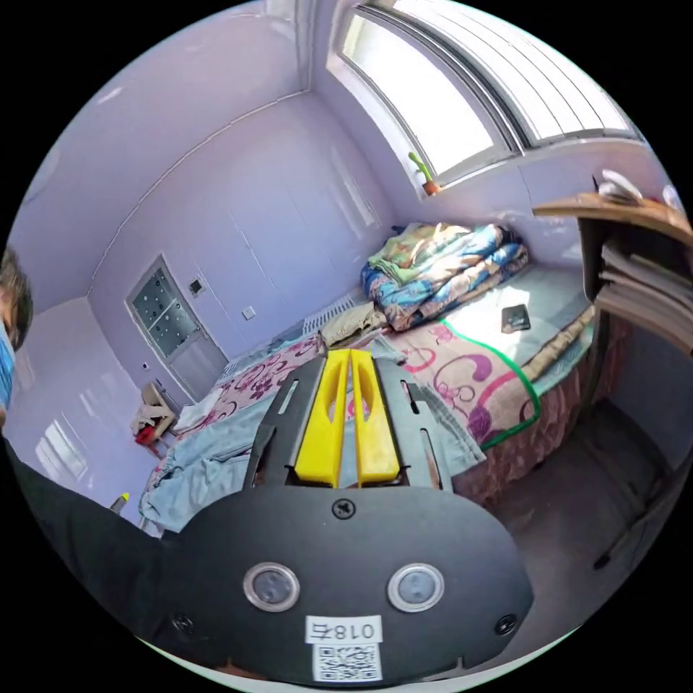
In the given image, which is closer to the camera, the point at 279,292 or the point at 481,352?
the point at 481,352

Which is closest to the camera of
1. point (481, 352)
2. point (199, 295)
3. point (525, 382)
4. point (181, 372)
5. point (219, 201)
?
point (525, 382)

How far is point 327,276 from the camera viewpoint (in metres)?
1.87

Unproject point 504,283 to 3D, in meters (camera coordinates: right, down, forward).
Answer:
(0.655, -0.291, 0.682)

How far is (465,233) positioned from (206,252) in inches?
86.17

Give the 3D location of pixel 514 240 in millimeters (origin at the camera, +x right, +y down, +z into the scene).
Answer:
(753, -511, 656)

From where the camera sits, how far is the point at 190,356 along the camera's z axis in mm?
2003

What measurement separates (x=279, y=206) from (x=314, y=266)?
678 millimetres

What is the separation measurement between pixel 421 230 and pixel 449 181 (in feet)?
1.29

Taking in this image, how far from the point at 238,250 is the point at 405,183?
159.1cm

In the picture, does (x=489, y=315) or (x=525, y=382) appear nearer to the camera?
(x=525, y=382)

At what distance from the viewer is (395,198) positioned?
149.2 centimetres

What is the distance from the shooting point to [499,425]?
342 millimetres

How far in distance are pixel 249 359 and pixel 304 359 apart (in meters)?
0.92

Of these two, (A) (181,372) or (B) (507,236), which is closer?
(B) (507,236)

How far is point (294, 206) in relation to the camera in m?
1.57

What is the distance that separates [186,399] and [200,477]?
2286 mm

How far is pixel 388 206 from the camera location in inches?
65.28

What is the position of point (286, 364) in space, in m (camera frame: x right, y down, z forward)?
(-0.354, 0.066, 1.133)

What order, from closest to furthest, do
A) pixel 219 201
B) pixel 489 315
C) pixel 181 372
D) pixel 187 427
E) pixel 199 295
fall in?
pixel 489 315 → pixel 187 427 → pixel 219 201 → pixel 199 295 → pixel 181 372

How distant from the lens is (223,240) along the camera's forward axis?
1.58 metres

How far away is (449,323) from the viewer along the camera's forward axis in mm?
683

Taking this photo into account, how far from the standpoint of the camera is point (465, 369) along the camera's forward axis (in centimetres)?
45.9
